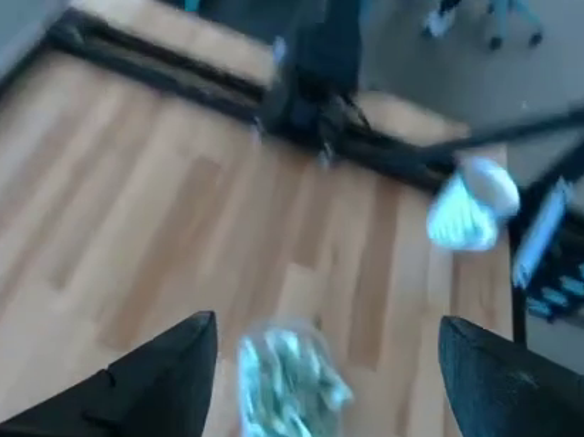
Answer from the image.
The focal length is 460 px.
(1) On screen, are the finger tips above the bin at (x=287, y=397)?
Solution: Yes.
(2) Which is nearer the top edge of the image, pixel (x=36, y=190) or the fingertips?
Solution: Pixel (x=36, y=190) is closer to the top edge than the fingertips.
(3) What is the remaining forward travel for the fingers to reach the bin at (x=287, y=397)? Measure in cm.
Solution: 27.7 centimeters forward.
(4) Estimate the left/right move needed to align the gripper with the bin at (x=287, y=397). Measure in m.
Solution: Best guess: 0.017 meters to the left.
